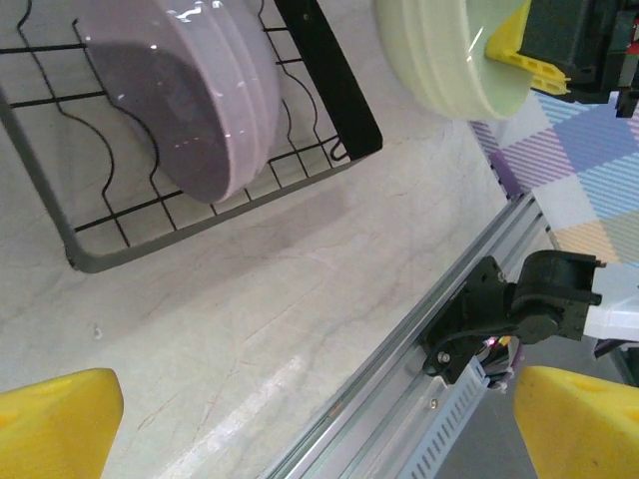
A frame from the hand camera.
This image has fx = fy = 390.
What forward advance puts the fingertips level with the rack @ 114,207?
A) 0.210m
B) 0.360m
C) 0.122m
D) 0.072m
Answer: A
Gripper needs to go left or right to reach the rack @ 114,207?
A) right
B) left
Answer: B
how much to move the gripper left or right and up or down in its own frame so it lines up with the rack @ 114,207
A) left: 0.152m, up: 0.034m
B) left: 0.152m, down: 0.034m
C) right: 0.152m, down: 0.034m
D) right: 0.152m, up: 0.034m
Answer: B
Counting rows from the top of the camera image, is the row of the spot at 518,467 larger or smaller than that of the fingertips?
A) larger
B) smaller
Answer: A
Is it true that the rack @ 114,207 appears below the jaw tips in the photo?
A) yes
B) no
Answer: B
